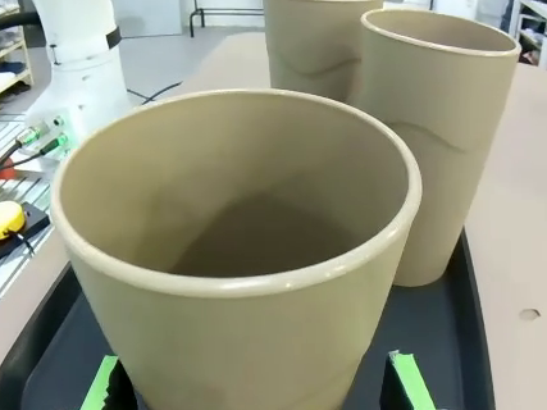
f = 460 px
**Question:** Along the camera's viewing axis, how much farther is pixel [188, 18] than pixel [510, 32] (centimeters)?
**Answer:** ~100.1 centimetres

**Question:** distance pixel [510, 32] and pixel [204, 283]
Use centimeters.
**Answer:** ~358.9 centimetres

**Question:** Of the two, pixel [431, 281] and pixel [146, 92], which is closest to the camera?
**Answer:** pixel [431, 281]

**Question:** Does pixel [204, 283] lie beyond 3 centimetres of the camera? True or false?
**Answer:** true

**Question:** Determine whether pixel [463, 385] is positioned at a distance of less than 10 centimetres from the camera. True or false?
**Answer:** false

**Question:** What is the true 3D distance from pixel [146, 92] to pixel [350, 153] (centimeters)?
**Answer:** ~285.6 centimetres

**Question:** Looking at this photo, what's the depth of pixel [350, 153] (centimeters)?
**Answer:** ~13.1 centimetres

